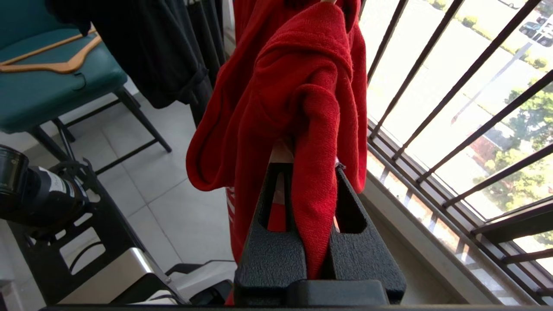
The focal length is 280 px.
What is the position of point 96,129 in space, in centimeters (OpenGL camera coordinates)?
(-102.0, 14.6, -152.1)

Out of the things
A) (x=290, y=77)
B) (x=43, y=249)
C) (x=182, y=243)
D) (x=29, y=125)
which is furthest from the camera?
(x=182, y=243)

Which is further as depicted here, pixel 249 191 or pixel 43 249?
pixel 43 249

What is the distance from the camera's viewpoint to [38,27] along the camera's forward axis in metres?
1.030

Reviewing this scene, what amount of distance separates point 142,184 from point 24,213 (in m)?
1.058

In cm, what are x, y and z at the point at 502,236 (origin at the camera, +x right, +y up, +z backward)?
(72.7, -26.6, -91.5)

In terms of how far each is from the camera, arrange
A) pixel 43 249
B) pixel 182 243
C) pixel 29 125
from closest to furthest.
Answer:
1. pixel 43 249
2. pixel 29 125
3. pixel 182 243

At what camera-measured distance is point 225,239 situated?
1.272 meters

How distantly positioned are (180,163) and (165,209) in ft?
0.848

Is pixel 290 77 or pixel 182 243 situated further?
pixel 182 243

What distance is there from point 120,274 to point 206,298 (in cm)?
60.5

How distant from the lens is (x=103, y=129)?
152.0 centimetres

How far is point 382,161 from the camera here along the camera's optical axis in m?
1.121

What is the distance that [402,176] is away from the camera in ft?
3.550

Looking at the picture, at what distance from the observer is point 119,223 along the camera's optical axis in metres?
0.490

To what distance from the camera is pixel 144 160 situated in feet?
4.882

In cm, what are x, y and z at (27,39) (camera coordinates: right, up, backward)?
(-95.1, 43.8, -102.7)

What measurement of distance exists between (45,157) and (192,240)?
0.875m

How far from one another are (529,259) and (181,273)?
3.782ft

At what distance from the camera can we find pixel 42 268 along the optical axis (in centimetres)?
45.7

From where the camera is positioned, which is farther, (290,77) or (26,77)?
(26,77)

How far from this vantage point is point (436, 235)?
1.021m

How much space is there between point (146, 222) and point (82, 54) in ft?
2.504
